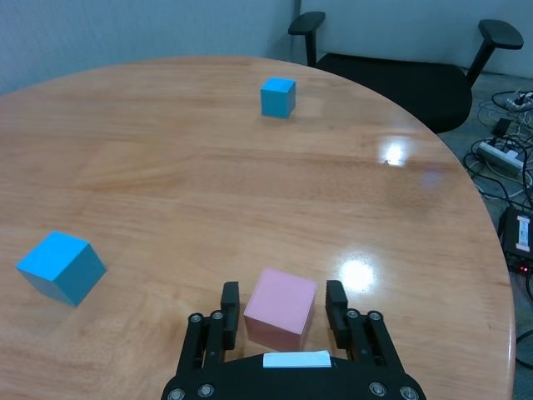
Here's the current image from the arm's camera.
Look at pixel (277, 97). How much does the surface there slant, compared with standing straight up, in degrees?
0
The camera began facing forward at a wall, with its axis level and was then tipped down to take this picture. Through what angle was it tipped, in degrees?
44
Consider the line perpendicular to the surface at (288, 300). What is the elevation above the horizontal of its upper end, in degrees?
89
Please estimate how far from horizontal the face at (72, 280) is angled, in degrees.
90
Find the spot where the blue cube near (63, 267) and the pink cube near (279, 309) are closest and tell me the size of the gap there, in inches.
4.3
